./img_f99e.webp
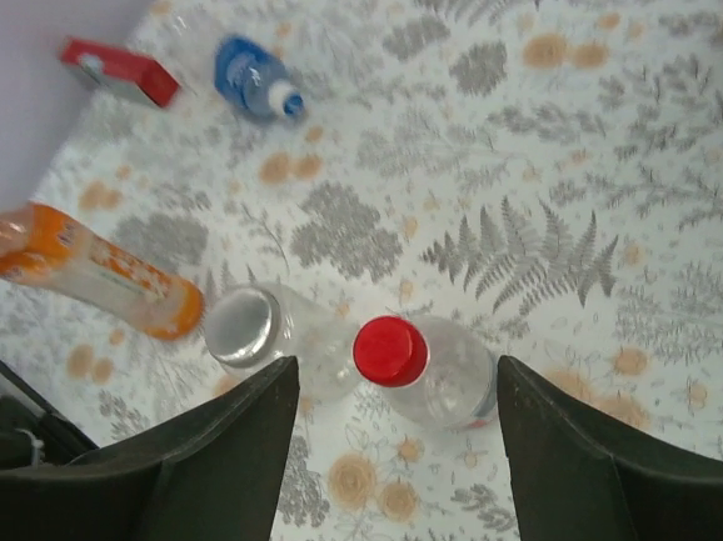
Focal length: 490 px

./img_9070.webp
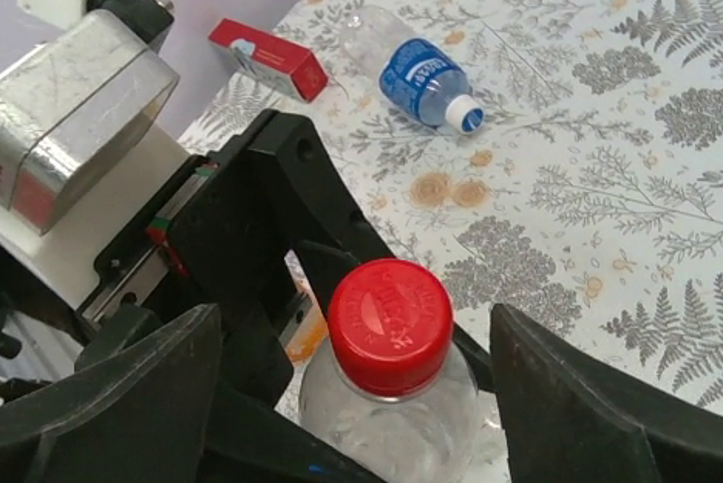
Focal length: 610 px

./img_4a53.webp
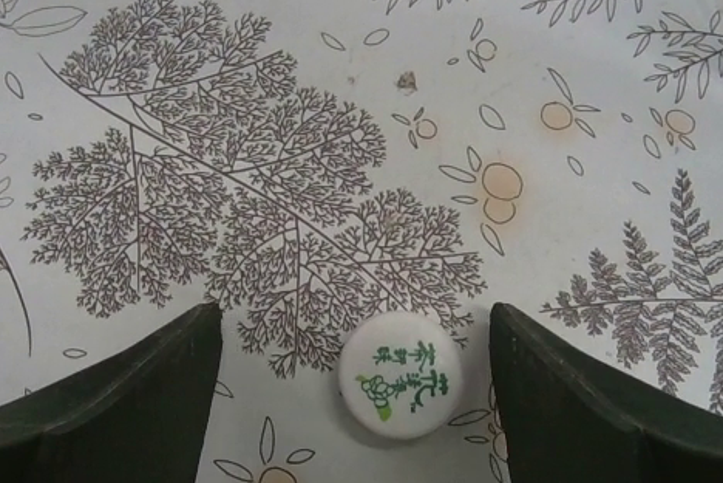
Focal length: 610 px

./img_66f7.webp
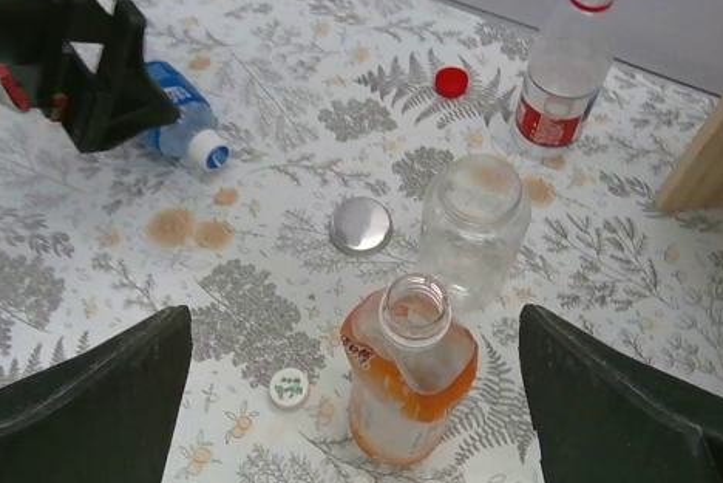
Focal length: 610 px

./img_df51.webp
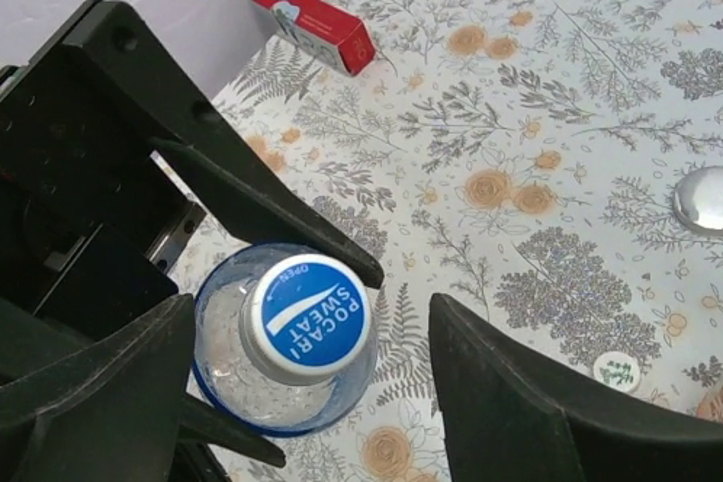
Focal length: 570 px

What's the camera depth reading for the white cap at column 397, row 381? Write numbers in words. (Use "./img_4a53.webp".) one hundred forty-one millimetres
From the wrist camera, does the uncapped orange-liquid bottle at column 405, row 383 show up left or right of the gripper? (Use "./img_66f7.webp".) right
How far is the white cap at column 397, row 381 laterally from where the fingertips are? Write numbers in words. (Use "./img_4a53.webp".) ten millimetres to the right
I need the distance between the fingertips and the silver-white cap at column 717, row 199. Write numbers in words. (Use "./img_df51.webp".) three hundred eighty-nine millimetres
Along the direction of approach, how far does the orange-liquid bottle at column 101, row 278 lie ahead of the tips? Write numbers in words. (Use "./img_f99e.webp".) one hundred eighty-two millimetres
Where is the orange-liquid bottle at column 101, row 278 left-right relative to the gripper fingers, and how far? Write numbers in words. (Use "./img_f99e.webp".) two hundred thirty-six millimetres to the left
